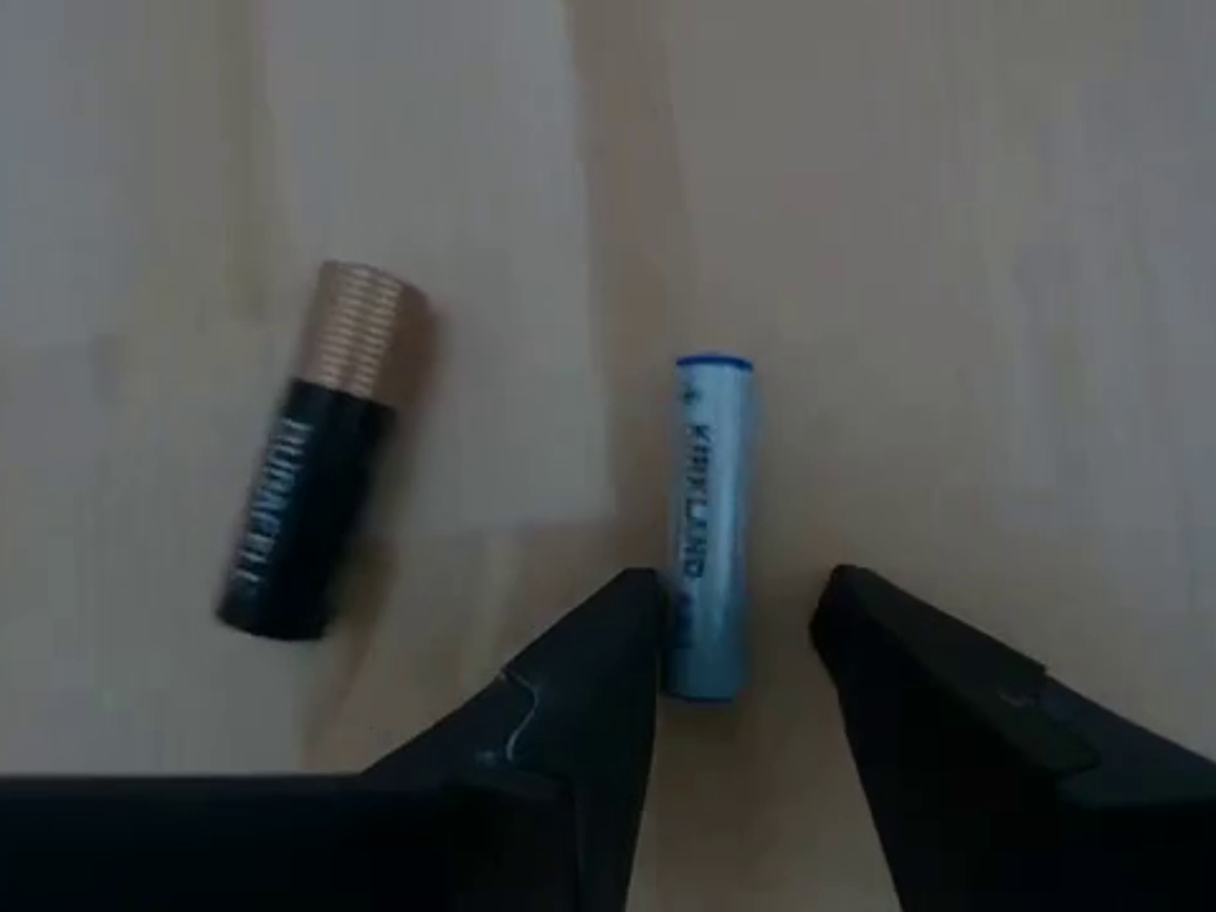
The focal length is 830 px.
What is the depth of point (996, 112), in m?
0.10
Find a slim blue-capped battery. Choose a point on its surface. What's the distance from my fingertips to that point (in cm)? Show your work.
Where the fingertips would meet: pixel (745, 600), depth ≈ 10.9 cm
Slim blue-capped battery: pixel (708, 523), depth ≈ 9.5 cm
Forward = object depth - fingertip depth = 9.5 - 10.9 = -1.4 cm
Right of the fingertips ≈ -0.6 cm
Down from the fingertips ≈ -1.1 cm
Straight-line distance = √(forward² + right² + down²) = √((-1.4)² + (-0.6)² + (-1.1)²) = 1.9 cm
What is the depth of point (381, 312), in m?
0.10
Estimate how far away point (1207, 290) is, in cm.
10.3
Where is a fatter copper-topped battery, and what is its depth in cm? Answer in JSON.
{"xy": [315, 482], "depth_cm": 9.8}
